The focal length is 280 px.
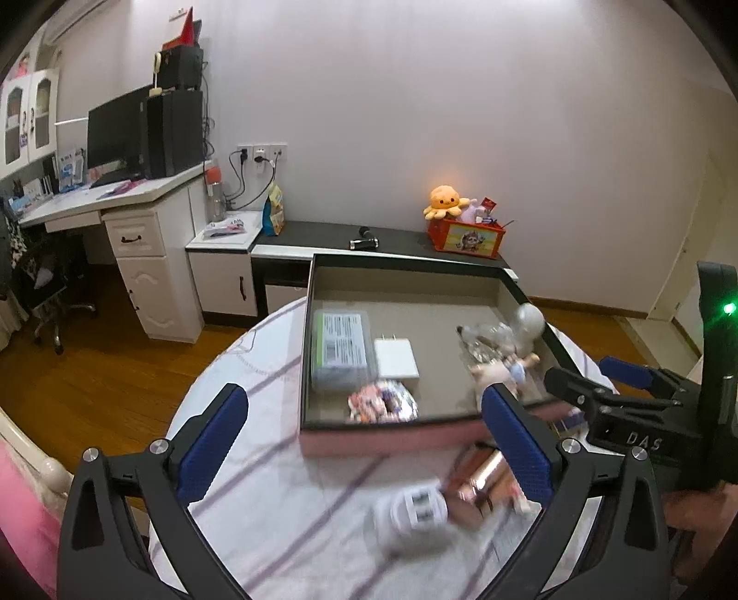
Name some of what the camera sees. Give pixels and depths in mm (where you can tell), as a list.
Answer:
- white plug (412, 510): 139 mm
- pixel-block toy (382, 404): 229 mm
- clear bottle (482, 344)
- white charger (396, 357): 275 mm
- shallow box (415, 270): 384 mm
- clear labelled plastic case (340, 348)

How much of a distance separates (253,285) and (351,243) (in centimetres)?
45.5

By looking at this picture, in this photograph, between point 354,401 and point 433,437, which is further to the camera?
point 354,401

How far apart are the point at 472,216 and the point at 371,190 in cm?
49.7

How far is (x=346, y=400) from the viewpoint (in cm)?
25.3

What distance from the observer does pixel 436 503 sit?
142mm

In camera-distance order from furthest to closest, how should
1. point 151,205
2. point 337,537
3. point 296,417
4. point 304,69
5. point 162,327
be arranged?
point 162,327 → point 304,69 → point 151,205 → point 296,417 → point 337,537

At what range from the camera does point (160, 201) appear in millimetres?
789

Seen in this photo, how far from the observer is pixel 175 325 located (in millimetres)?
1092

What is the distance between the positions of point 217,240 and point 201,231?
161 mm

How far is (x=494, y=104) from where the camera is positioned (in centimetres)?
101.7

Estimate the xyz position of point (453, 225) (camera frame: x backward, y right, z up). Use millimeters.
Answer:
(-1190, 405, 347)

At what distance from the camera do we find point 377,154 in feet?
3.925

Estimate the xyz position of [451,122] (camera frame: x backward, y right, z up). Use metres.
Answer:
(-1.094, 0.419, 0.852)

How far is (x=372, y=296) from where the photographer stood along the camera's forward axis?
0.385 m

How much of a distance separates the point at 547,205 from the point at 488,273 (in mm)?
1385

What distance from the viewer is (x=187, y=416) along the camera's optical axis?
0.705ft

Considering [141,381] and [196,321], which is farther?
[196,321]
